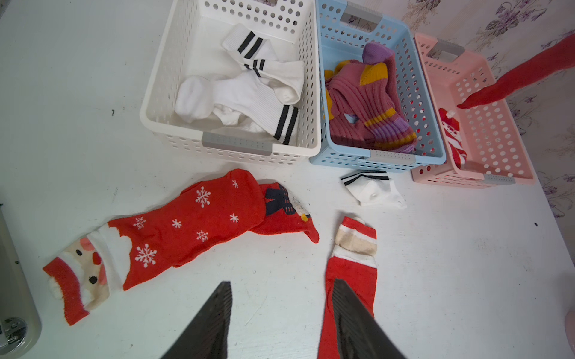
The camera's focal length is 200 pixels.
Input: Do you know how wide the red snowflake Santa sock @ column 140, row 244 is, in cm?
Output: Approx. 7.1cm
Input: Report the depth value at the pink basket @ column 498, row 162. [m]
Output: Approx. 0.424m
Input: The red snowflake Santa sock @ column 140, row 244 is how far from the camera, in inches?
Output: Approx. 9.3in
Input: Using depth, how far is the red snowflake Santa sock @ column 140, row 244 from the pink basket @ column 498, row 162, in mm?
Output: Approx. 656mm
